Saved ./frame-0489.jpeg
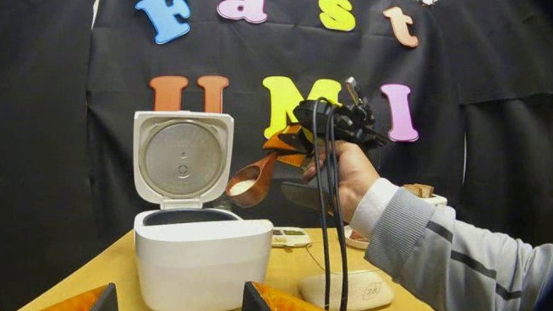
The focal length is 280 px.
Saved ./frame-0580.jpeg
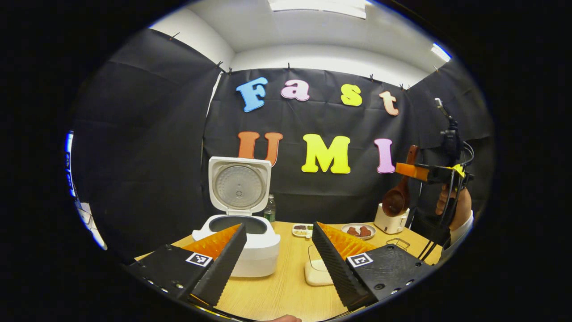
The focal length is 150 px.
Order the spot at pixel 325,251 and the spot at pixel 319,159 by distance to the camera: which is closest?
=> The spot at pixel 325,251
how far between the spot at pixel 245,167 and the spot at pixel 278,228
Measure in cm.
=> 47 cm
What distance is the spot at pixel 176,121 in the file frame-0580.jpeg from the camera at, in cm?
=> 70 cm
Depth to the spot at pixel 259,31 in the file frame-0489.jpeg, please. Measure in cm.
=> 109 cm
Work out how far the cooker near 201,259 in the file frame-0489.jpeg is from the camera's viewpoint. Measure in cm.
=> 35 cm
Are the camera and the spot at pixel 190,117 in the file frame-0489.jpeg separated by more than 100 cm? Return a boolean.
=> False
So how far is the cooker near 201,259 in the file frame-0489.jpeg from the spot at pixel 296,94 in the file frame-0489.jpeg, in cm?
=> 91 cm
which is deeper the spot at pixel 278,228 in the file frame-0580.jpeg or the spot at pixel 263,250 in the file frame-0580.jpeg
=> The spot at pixel 278,228 in the file frame-0580.jpeg
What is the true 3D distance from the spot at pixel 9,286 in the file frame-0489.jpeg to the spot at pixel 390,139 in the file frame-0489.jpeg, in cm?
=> 160 cm
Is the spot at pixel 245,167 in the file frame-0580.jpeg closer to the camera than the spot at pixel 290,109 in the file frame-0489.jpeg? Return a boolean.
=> True
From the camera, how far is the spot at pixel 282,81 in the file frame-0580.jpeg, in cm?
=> 102 cm
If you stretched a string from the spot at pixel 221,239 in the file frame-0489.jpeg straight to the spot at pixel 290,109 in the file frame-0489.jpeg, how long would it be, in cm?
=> 82 cm
